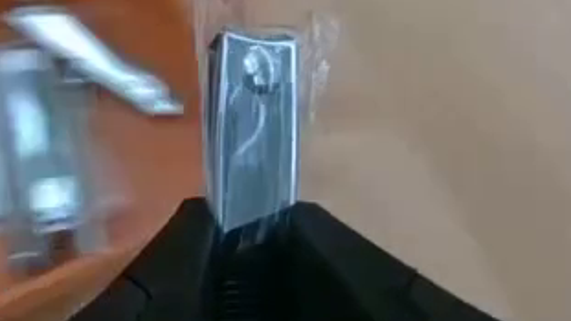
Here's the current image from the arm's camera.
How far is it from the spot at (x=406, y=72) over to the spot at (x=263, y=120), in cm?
approx. 18.1 cm
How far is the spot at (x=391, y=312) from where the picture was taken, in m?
approx. 0.069 m
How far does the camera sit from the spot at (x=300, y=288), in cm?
approx. 9.1 cm
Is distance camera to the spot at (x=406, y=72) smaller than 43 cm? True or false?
true
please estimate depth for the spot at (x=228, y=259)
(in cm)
approx. 9.2 cm
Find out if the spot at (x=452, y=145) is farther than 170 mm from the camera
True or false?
true
